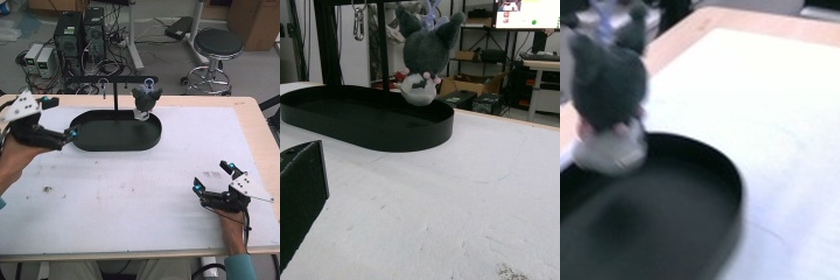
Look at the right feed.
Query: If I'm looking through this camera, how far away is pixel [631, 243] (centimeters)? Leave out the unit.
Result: 37.4
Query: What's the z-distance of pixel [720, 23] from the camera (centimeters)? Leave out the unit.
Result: 75.5
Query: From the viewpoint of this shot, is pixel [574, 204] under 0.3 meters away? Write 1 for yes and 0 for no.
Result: 0
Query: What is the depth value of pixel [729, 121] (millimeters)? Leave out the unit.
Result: 507
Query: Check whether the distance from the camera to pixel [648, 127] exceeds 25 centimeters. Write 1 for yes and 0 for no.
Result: 1
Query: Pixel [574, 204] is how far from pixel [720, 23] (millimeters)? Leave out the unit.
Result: 447
